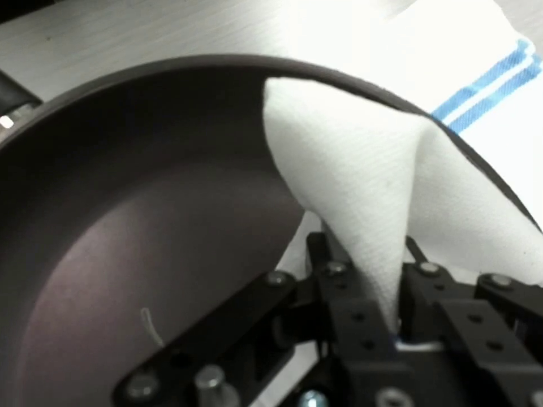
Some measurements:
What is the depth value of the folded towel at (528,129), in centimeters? 26 cm.
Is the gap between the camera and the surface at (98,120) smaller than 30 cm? Yes.
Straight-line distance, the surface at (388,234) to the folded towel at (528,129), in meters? 0.19 m.
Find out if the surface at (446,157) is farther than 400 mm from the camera No.
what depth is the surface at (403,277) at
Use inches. 5 in.
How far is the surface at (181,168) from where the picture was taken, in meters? 0.22 m.
